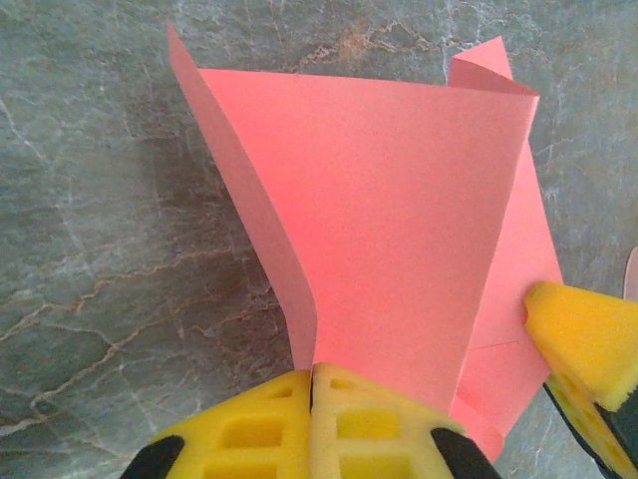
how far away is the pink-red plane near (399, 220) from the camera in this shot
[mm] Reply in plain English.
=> The estimated depth of the pink-red plane near (399, 220) from the camera is 103 mm.
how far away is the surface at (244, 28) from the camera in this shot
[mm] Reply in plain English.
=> The estimated depth of the surface at (244, 28) from the camera is 114 mm.
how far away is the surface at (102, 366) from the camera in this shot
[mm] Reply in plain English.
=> The estimated depth of the surface at (102, 366) from the camera is 94 mm.
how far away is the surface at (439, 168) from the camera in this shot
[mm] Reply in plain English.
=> The estimated depth of the surface at (439, 168) from the camera is 99 mm.
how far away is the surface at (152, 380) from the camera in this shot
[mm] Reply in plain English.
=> The estimated depth of the surface at (152, 380) from the camera is 103 mm.
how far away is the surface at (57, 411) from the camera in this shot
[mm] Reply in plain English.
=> The estimated depth of the surface at (57, 411) from the camera is 89 mm.
